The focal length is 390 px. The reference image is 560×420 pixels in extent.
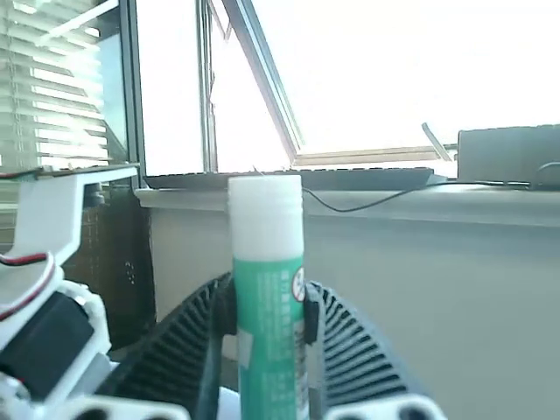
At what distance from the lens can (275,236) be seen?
4.44 inches

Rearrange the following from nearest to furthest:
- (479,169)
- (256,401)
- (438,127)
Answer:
(256,401), (479,169), (438,127)

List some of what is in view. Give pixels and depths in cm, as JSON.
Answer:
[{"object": "glue stick", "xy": [268, 288], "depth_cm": 11.4}]

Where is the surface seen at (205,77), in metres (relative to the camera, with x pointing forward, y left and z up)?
(0.775, 0.168, 0.261)

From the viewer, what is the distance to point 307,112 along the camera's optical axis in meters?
0.736

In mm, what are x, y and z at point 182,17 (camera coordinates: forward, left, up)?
(752, 206, 365)

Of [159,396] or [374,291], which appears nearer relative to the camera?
[159,396]

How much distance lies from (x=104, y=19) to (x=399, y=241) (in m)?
0.631

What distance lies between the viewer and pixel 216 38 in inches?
30.57

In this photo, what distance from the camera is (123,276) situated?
68.9 cm

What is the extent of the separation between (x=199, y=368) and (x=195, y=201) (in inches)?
21.87

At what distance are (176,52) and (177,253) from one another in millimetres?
383

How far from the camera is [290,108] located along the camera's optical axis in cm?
74.7

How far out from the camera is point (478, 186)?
0.380m

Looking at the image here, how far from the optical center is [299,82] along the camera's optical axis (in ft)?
2.379

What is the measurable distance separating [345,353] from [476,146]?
0.343 metres

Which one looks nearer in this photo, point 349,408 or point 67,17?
point 349,408

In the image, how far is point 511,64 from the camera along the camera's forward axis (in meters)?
0.538
